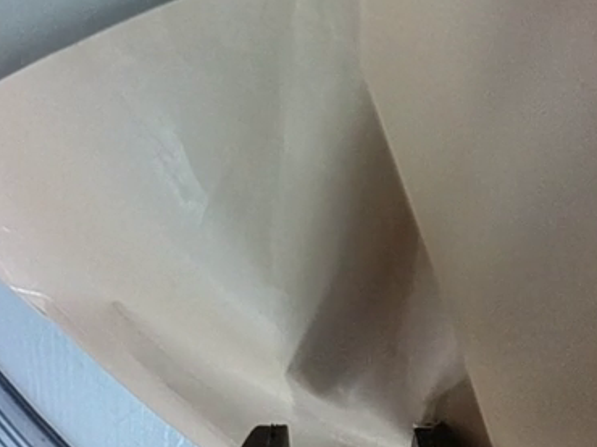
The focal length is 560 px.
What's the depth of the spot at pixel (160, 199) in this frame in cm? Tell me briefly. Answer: Around 11.0 centimeters.
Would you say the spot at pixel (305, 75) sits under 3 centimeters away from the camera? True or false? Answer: false
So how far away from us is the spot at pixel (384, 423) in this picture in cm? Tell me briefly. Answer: 9.9 centimeters from the camera.
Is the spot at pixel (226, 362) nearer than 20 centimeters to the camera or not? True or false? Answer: true
